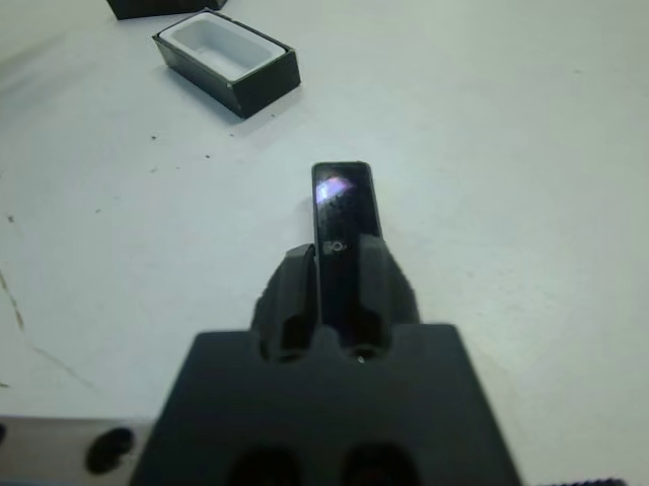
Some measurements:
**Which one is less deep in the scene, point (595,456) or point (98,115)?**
point (595,456)

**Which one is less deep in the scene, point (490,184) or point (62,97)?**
point (490,184)

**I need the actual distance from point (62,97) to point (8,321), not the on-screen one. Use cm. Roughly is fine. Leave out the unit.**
19

